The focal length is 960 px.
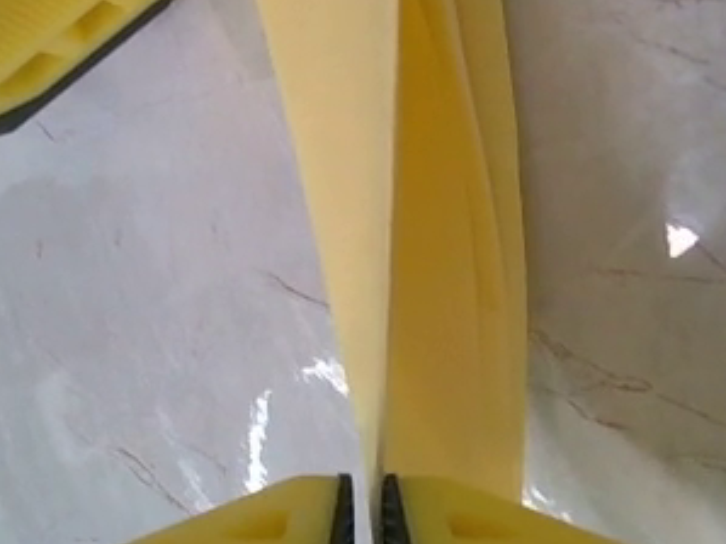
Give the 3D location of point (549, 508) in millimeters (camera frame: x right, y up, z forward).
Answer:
(22, -28, 117)

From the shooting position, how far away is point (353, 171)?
0.393 feet

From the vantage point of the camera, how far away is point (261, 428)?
16.0cm

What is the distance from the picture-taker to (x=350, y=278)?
0.126 meters

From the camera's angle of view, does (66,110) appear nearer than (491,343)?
No

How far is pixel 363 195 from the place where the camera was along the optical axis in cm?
12.0

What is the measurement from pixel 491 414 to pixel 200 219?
2.49 inches

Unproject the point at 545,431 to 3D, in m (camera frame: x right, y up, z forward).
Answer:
(0.021, -0.018, 0.114)

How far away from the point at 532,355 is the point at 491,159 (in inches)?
0.93

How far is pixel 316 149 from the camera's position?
124 millimetres

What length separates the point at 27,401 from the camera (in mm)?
236

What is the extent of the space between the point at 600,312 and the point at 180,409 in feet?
0.322

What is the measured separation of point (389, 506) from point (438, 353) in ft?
0.104

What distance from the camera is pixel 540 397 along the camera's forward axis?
11.2 cm

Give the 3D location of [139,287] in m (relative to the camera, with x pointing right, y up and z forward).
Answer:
(-0.041, -0.003, 0.176)

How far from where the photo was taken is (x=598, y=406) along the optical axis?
4.20 inches

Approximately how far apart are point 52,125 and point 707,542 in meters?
0.139

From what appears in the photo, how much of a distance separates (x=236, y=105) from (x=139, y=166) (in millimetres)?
33

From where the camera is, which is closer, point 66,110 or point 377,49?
point 377,49

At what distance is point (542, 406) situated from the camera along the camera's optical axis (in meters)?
0.113
